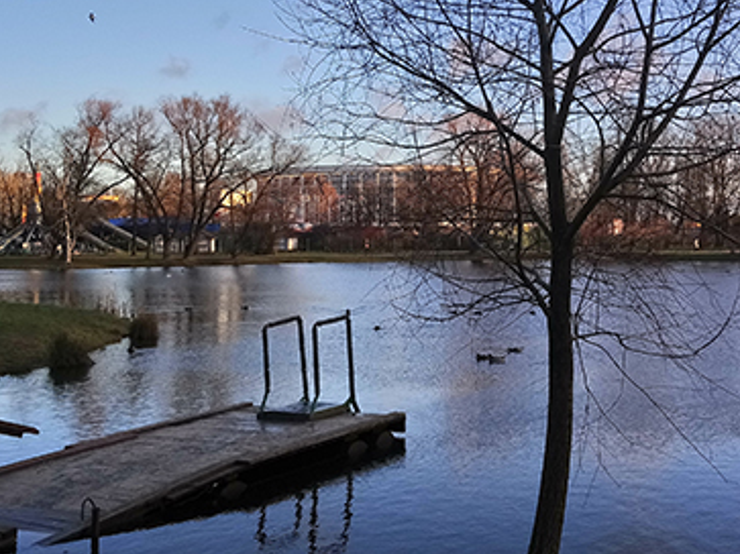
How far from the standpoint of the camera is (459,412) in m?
19.2

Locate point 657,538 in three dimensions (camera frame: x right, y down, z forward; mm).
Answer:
(3061, 2755, 11265)

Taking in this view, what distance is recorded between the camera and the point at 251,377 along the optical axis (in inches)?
937

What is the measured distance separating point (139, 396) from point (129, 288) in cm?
3551

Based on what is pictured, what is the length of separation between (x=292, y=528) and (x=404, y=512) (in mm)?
1351

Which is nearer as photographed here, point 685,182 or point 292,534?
point 685,182

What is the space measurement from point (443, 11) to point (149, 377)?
18399mm

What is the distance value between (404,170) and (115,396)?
49.9 ft

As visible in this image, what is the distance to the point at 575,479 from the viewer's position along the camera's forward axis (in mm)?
13707

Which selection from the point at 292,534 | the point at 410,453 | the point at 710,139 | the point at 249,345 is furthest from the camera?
the point at 249,345

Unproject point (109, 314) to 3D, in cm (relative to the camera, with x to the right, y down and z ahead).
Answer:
(-884, 119, 3724)

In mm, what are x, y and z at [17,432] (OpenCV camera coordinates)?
(-3167, 1375, 10075)

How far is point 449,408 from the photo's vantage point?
64.8 ft

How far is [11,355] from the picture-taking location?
26004mm

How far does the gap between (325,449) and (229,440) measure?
136cm

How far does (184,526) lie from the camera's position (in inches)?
480

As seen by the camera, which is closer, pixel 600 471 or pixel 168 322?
pixel 600 471

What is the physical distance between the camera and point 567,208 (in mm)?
7335

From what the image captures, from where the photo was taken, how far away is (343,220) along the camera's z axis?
28.6 feet

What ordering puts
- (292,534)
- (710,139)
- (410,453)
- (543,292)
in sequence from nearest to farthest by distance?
(710,139) < (543,292) < (292,534) < (410,453)

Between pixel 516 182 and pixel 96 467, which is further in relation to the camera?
pixel 96 467

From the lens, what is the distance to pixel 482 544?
11224 mm

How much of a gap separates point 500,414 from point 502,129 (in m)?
12.5
